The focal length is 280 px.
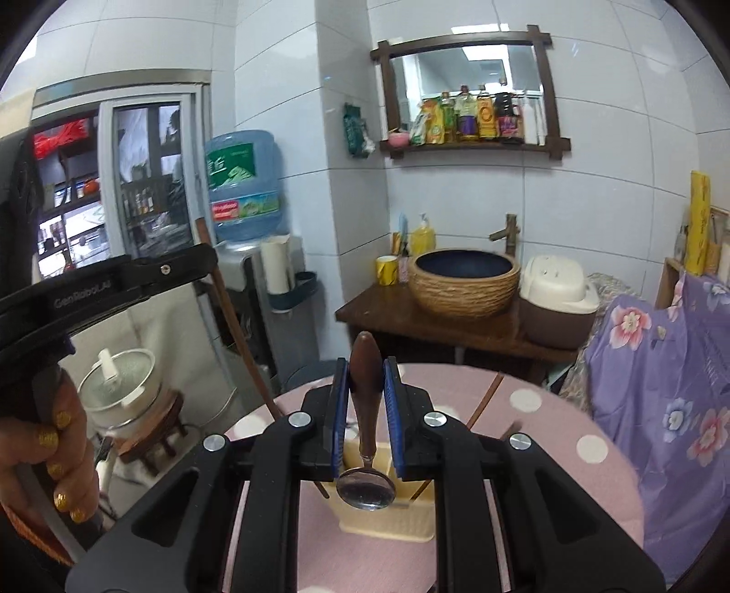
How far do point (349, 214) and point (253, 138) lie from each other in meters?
0.435

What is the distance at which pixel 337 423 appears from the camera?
0.266 feet

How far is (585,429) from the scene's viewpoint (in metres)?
0.364

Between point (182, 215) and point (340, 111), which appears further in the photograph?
point (182, 215)

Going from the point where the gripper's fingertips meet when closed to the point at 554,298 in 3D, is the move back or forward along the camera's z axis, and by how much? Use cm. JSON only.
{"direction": "forward", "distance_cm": 42.9}

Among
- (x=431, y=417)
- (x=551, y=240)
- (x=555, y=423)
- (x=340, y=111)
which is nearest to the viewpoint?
(x=431, y=417)

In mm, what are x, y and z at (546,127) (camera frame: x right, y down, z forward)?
(654, -607, 724)

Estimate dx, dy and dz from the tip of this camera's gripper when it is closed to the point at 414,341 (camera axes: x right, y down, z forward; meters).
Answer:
(0.181, 0.139, 0.900)

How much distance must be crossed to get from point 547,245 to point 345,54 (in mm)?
1089

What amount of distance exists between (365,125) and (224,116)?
63.1 cm

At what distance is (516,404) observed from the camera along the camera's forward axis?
1.559 ft

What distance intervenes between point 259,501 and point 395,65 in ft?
4.522

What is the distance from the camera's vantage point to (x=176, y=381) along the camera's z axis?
0.904 m

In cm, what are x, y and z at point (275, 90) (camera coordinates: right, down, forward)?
(-33.9, -77.2, 81.1)

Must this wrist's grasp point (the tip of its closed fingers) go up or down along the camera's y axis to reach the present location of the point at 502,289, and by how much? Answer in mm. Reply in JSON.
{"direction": "up", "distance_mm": 52}

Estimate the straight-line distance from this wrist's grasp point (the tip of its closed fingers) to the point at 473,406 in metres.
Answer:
0.464

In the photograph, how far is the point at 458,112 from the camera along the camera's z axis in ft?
2.757

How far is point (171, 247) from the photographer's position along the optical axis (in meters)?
0.924

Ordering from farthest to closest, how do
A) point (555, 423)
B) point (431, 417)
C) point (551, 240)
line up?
point (551, 240) > point (555, 423) > point (431, 417)

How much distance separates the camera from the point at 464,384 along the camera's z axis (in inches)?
22.08

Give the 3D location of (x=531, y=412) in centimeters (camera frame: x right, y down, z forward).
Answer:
(32.5, 23.1, 44.7)

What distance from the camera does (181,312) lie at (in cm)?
92.8

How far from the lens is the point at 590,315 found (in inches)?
20.72

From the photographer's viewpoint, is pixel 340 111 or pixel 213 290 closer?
pixel 340 111

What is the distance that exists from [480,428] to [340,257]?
71.1cm

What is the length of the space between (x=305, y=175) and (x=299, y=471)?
969 mm

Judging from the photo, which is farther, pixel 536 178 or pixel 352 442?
pixel 536 178
